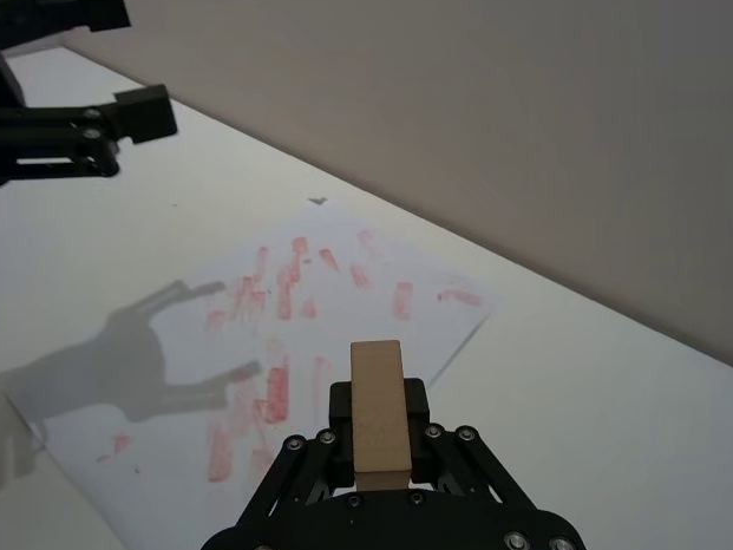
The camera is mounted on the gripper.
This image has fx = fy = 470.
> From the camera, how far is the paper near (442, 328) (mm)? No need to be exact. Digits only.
355
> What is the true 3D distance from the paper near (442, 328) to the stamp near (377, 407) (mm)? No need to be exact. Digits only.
214
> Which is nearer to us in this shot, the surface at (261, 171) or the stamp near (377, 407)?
stamp near (377, 407)
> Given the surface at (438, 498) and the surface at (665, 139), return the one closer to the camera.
surface at (438, 498)
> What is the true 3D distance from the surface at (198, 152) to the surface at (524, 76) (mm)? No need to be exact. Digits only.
340
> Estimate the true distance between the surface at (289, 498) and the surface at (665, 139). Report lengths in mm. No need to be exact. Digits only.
319
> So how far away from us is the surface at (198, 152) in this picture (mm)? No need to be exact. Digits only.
501
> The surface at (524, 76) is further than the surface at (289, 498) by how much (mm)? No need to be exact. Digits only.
215
